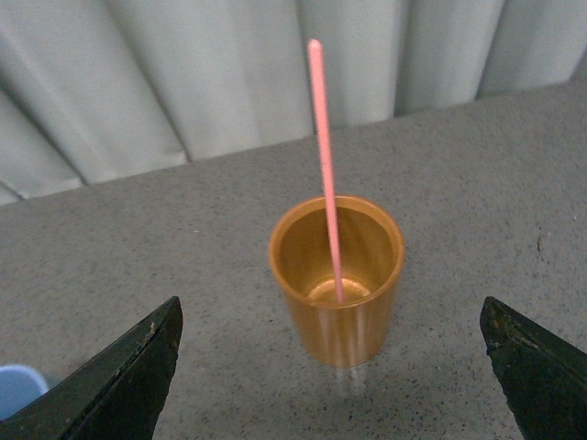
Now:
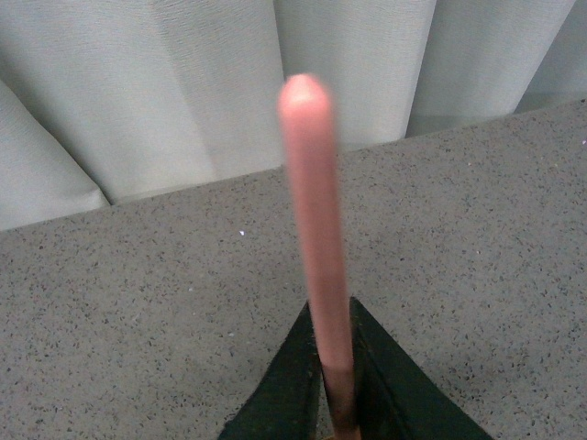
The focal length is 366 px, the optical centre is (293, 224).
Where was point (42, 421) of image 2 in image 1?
[155, 274]
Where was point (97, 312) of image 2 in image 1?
[185, 219]
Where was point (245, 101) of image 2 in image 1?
[281, 88]
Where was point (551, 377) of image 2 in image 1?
[472, 251]
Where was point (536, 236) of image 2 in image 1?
[475, 175]
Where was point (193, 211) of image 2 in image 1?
[245, 163]
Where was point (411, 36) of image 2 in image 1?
[386, 46]
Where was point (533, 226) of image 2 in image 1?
[474, 170]
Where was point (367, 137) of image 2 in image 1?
[365, 118]
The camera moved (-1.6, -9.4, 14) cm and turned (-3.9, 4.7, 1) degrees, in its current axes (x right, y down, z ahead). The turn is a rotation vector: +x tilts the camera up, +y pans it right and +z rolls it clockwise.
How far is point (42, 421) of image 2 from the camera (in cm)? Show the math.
In image 1: (155, 274)
Lens distortion: small
With the camera's turn undone = (155, 274) rotated by (3.9, -4.7, -1) degrees = (121, 253)
Disparity in y = 253 − 421 = -168 px
Pixels from centre = 253 − 224 = 29 px
Depth = (focal length × move down − pixels from centre × move ahead) ÷ disparity = (366 × (-9.4) − 29 × 14) ÷ (-168) = (-3440.4 − 406) ÷ (-168) = -3846.4 ÷ (-168) = 22.9 cm
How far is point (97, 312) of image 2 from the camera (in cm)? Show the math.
In image 1: (185, 219)
Lens distortion: small
With the camera's turn undone = (185, 219) rotated by (3.9, -4.7, -1) degrees = (151, 196)
Disparity in y = 196 − 312 = -116 px
Pixels from centre = 196 − 224 = -28 px
Depth = (focal length × move down − pixels from centre × move ahead) ÷ disparity = (366 × (-9.4) − (-28) × 14) ÷ (-116) = (-3440.4 − (-392)) ÷ (-116) = -3048.4 ÷ (-116) = 26.3 cm
